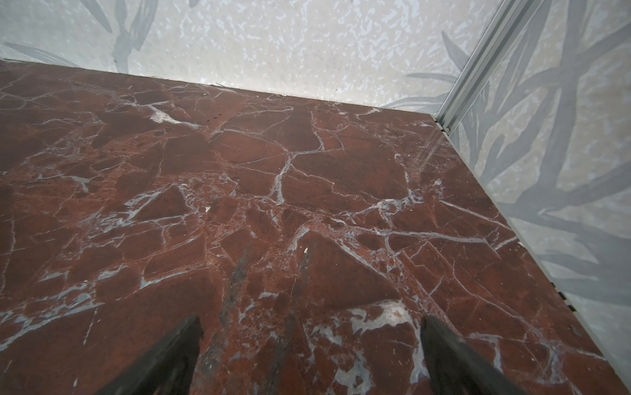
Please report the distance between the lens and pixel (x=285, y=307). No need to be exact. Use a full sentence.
Measured from the camera, pixel (x=285, y=307) is 0.17 m away.
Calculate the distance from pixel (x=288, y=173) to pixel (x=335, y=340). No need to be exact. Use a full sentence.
The distance separating pixel (x=288, y=173) and pixel (x=335, y=340) is roughly 0.17 m.
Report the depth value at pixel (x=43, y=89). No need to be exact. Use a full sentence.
The distance between the lens and pixel (x=43, y=89) is 0.30 m.
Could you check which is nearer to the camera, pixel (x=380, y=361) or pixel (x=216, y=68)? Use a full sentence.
Comparing pixel (x=380, y=361) and pixel (x=216, y=68), the smaller distance from the camera belongs to pixel (x=380, y=361).
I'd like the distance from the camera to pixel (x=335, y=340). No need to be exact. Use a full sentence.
The camera is separated from pixel (x=335, y=340) by 0.16 m.
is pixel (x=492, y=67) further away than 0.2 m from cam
Yep
